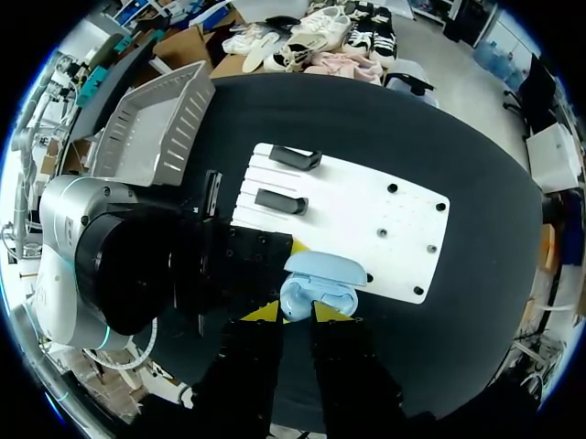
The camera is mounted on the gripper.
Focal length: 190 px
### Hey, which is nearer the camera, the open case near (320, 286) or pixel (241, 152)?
The open case near (320, 286).

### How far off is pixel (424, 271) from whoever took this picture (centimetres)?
22.1 centimetres.

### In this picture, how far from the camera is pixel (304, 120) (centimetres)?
26.0 centimetres.

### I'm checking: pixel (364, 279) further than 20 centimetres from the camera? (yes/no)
No.

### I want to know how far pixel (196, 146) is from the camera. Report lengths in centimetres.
29.1 centimetres.

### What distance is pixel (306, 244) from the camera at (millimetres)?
248 millimetres.

